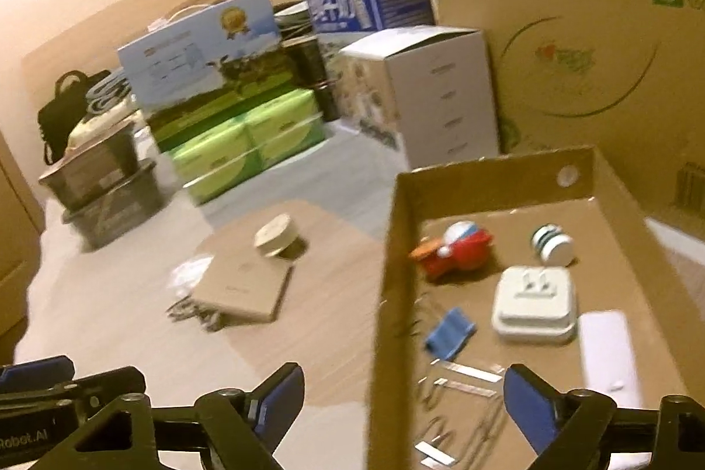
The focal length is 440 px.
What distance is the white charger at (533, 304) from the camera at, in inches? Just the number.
12.5
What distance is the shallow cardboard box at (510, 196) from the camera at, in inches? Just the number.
17.8
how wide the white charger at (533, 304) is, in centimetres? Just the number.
6.3
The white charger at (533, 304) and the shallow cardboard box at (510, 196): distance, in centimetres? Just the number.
17.0
